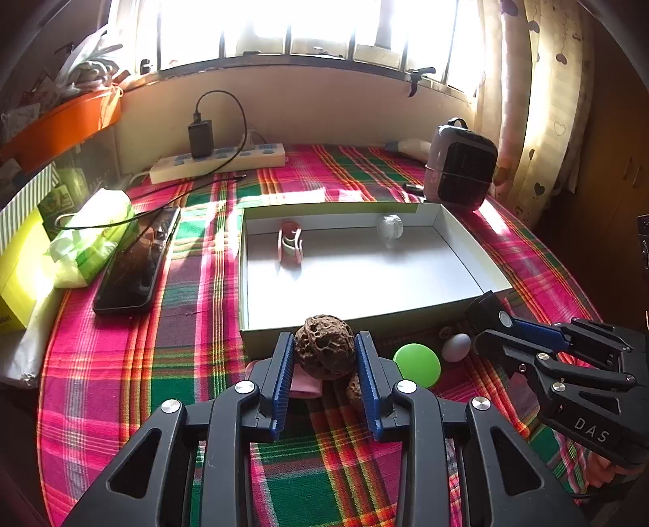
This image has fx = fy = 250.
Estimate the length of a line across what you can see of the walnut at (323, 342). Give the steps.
Real size ≈ 3.0 cm
Endpoints: (320, 315), (328, 380)
Size in the image = √((328 - 320)² + (380 - 315)²) = 65 px
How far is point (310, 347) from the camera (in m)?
0.104
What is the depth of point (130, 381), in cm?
13.4
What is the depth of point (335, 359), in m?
0.103
